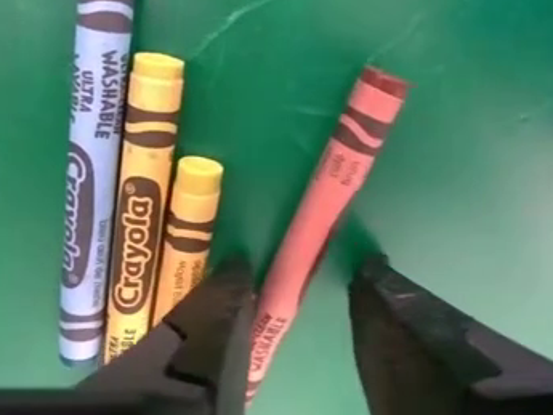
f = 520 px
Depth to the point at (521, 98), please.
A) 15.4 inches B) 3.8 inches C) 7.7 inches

B) 3.8 inches

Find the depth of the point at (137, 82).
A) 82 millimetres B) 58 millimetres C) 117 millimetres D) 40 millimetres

A) 82 millimetres

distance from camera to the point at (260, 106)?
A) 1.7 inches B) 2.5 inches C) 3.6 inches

C) 3.6 inches

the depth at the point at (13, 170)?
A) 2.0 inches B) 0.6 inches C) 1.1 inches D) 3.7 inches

D) 3.7 inches

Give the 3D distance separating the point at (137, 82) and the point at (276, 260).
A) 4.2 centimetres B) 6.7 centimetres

A) 4.2 centimetres

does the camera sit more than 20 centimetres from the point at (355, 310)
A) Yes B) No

B) No

